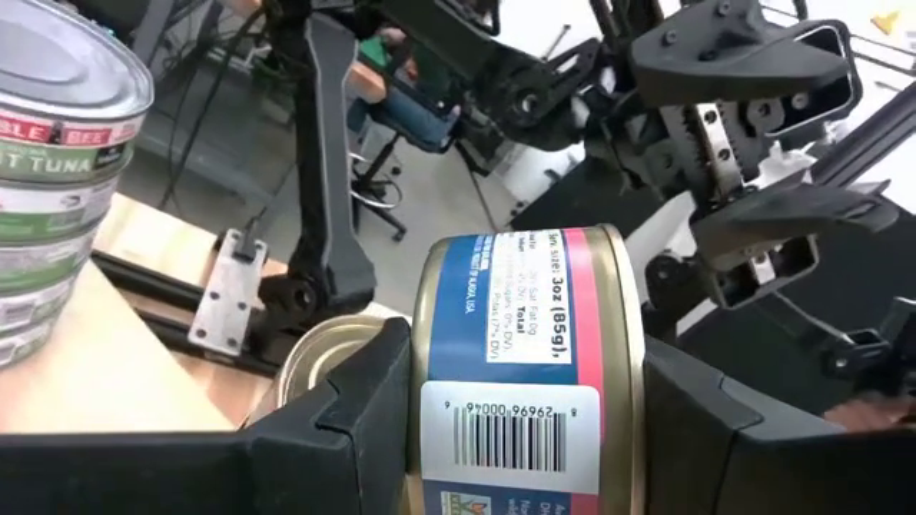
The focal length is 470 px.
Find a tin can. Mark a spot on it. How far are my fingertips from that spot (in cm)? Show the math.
Where the fingertips would meet: pixel (505, 343), depth ≈ 11.0 cm
Tin can: pixel (525, 438), depth ≈ 8.2 cm
Forward = object depth - fingertip depth = 8.2 - 11.0 = -2.8 cm
Right of the fingertips ≈ 0.1 cm
Down from the fingertips ≈ 1.2 cm
Distance = √(forward² + right² + down²) = √((-2.8)² + 0.1² + 1.2²) = 3.0 cm
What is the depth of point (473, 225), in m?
3.606
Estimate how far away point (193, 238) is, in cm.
56.3
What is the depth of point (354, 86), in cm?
157.3
